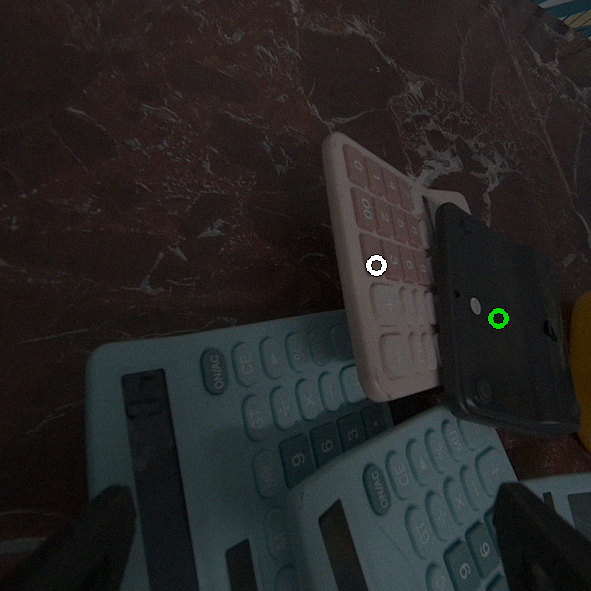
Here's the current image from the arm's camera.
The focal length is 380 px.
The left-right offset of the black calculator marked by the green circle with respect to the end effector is 10.8 centimetres to the right.
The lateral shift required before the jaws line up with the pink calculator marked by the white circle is 2.8 centimetres to the right.
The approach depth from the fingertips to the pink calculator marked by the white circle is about 9.4 centimetres.
